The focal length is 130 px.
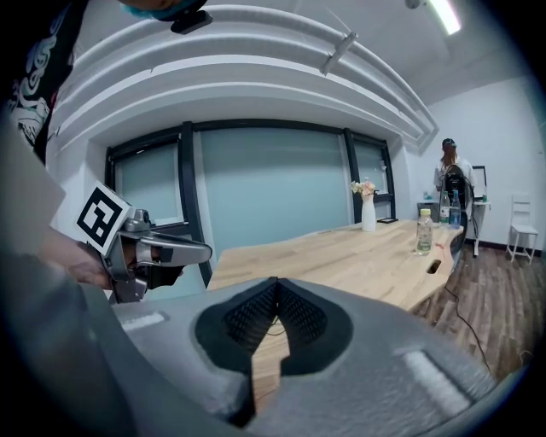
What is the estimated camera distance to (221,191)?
107.3cm

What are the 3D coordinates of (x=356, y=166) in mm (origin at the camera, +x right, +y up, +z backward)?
(970, 596, -1339)

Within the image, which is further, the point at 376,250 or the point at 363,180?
the point at 363,180

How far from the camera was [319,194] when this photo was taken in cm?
132.4

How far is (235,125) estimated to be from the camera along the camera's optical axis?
1.004 m

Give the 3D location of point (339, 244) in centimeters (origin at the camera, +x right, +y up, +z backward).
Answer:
(33.7, -15.1, -63.0)

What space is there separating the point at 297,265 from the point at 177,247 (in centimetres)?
44.2

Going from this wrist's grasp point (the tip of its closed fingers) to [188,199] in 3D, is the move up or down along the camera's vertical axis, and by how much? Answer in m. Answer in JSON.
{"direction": "up", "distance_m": 0.185}

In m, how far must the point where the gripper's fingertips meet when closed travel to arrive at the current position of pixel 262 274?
0.388

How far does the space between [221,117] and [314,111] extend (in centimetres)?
85.1

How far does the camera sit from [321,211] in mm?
1343

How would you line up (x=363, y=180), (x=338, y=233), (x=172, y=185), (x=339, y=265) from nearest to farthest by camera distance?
1. (x=339, y=265)
2. (x=338, y=233)
3. (x=172, y=185)
4. (x=363, y=180)

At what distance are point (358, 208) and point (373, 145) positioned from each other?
44.58 inches

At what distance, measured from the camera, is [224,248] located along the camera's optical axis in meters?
1.114

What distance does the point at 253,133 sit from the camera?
109.9 centimetres

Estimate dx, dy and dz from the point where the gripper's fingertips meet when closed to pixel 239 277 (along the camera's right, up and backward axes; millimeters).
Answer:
(-125, -176, -335)

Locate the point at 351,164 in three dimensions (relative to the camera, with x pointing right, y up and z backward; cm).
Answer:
(91.1, 61.1, -134.0)

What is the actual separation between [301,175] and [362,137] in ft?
3.706

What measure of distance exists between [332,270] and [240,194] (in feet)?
3.121

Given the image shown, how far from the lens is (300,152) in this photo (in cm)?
123.8

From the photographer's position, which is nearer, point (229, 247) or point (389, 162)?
point (229, 247)

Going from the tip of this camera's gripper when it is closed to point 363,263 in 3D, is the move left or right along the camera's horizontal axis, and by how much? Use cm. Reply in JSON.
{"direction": "right", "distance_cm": 33.0}

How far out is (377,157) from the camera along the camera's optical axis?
5.280 ft

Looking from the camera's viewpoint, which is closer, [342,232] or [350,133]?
[342,232]

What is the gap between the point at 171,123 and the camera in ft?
2.584

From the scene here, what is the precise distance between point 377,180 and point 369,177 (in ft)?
0.705

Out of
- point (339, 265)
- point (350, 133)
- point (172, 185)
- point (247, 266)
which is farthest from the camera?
point (350, 133)
